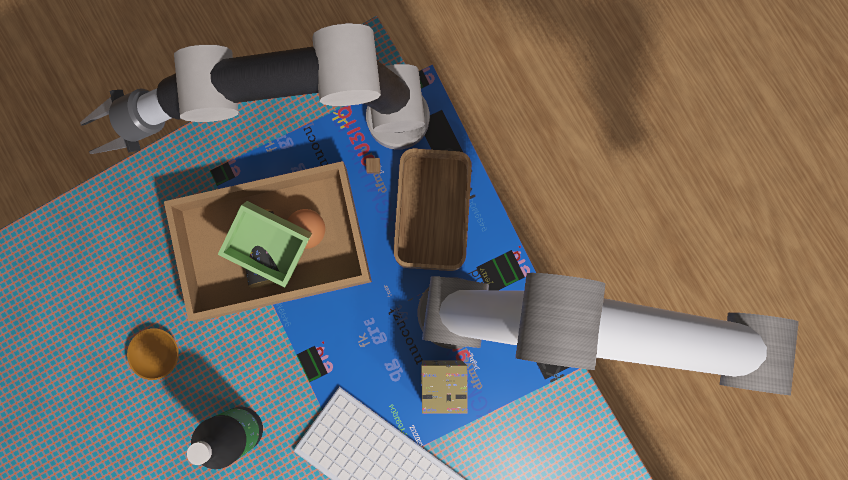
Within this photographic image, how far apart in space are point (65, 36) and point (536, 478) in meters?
1.802

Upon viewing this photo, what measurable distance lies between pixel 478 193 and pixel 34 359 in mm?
804

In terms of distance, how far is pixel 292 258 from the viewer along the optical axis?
1.545m

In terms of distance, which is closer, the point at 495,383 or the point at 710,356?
the point at 710,356

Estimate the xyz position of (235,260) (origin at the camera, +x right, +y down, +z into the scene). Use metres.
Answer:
(-0.299, 0.033, 1.494)

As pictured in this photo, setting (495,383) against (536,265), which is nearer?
(495,383)

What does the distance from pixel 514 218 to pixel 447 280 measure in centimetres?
112.9

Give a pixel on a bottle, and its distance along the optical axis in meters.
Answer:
(225, 438), 1.365 meters

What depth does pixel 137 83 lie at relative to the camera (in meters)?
2.556

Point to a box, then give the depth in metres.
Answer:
(444, 387), 1.401 metres

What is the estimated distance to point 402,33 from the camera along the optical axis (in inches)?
101.13

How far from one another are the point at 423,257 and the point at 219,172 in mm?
380

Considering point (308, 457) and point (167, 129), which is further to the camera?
point (167, 129)

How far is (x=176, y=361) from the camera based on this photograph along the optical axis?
1.574m

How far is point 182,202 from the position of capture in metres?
1.541

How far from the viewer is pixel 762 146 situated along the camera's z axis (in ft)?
8.338

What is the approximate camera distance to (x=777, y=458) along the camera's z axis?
2.467m

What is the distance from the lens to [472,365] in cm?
159.2

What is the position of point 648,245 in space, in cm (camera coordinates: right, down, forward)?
(60.0, 1.5, 251.7)
